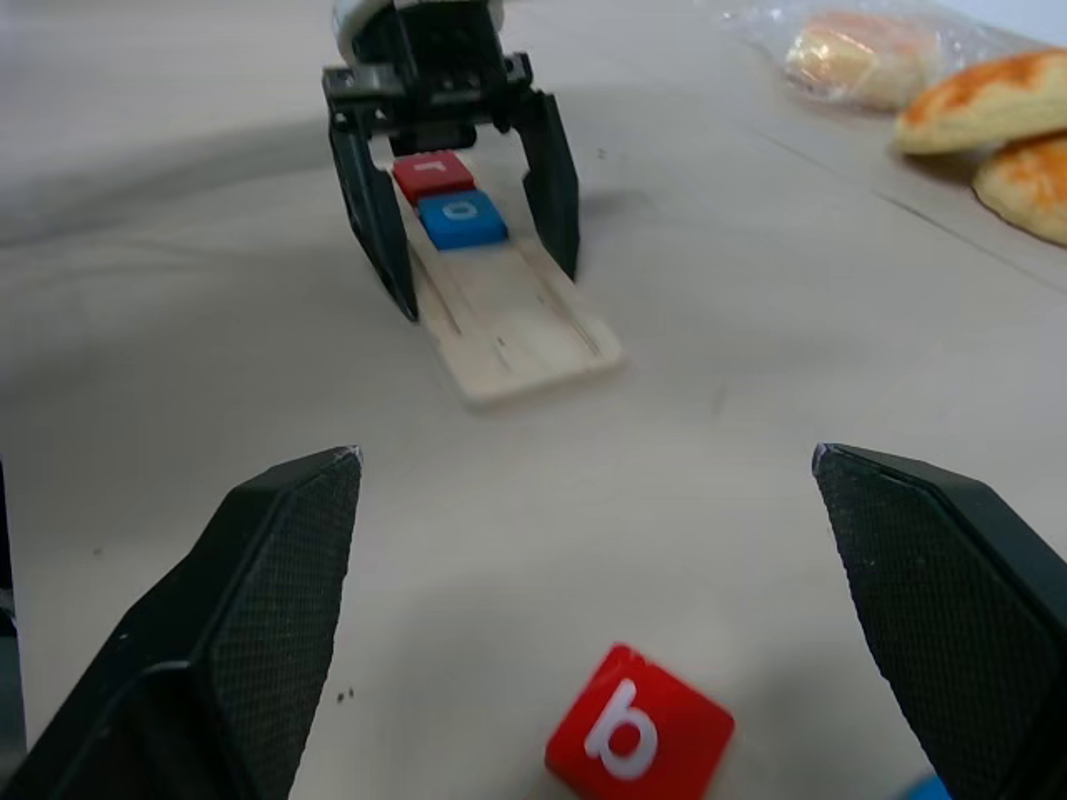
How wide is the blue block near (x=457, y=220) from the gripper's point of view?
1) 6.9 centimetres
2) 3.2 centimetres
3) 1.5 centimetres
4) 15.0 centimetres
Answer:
2)
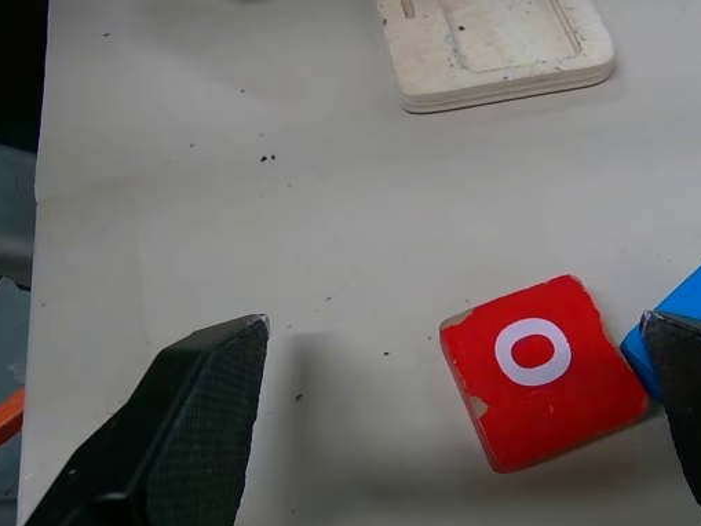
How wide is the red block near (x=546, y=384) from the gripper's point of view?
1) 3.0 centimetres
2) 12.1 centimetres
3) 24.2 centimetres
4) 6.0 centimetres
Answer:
1)
